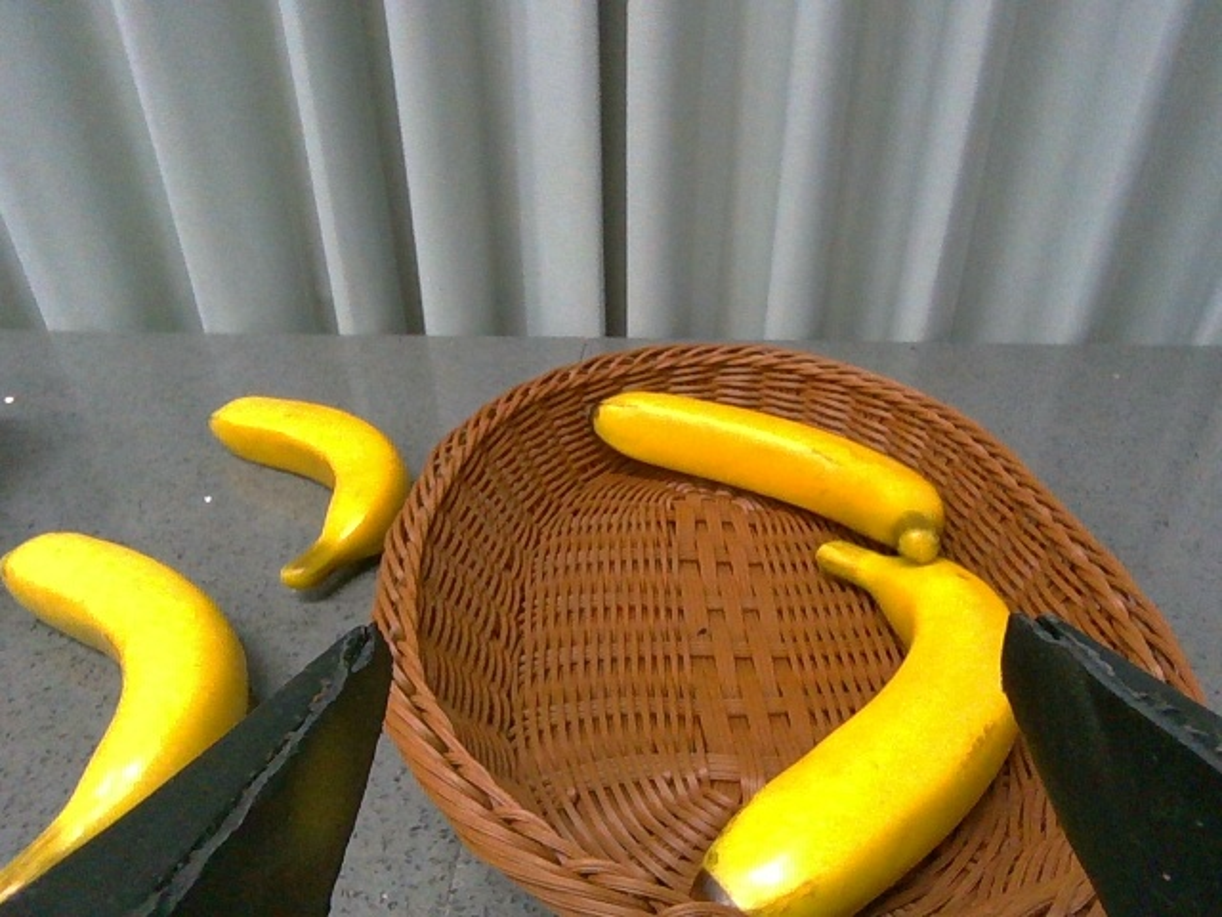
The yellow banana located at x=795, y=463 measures 3.9 cm across.
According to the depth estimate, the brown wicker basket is 31.2 cm from the camera.
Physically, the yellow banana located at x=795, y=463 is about 17.5 cm in length.
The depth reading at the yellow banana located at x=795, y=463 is 36.7 cm.
